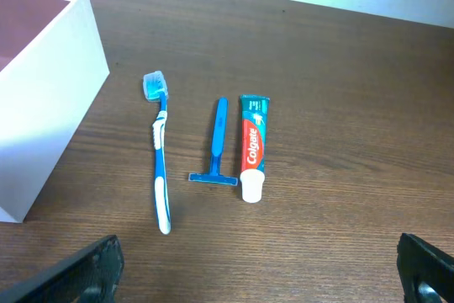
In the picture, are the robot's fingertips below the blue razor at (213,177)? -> Yes
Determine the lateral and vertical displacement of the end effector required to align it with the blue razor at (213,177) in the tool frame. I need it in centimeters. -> Left: 3.7 cm; down: 5.6 cm
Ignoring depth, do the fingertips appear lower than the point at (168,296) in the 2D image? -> No
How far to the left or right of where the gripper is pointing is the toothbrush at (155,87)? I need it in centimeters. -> Left: 11.0 cm
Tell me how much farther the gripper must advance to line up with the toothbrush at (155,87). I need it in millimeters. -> Approximately 233 mm
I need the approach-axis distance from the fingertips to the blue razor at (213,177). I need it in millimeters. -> Approximately 147 mm
